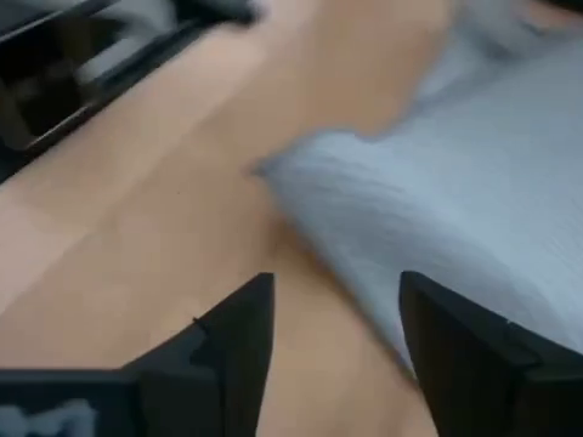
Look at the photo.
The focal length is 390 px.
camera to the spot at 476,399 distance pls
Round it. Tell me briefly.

The camera is 7 cm from the spot at 476,399.

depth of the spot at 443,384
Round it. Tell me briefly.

Somewhere near 8 cm.

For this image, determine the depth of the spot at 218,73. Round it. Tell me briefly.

Its depth is about 23 cm.

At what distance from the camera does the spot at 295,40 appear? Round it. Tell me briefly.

It's about 27 cm away.

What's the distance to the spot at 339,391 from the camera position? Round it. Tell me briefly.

Looks like 14 cm.

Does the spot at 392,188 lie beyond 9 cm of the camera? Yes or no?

Yes.

